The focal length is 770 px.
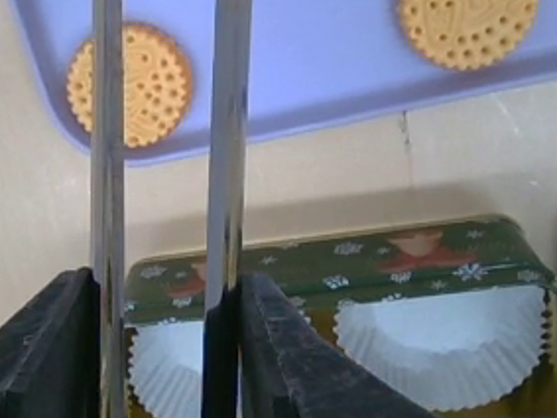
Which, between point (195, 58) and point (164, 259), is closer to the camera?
point (195, 58)

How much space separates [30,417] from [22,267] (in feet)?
0.836

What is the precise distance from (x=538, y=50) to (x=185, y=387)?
0.628 ft

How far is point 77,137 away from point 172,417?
125mm

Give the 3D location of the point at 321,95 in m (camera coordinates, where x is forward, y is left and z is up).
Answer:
(0.300, -0.016, 0.044)

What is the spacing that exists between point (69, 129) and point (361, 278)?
12.5 centimetres

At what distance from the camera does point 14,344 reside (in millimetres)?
102

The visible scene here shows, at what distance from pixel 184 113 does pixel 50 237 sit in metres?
0.087

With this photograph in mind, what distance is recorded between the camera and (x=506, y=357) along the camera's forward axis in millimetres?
316

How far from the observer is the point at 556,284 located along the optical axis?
0.279 metres

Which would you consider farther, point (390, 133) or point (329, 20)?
point (390, 133)

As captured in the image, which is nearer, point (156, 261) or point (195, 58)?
point (195, 58)

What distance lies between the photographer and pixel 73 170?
317 millimetres

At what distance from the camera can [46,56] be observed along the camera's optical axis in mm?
291

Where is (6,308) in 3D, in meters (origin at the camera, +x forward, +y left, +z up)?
(0.344, 0.125, -0.046)

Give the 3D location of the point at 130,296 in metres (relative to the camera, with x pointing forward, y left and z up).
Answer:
(0.300, 0.059, -0.035)

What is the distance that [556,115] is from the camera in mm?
306

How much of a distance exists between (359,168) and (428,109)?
0.035 m

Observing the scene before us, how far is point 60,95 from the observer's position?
29.5cm

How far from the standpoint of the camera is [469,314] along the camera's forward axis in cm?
31.9

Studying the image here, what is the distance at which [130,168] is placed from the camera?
1.037 ft
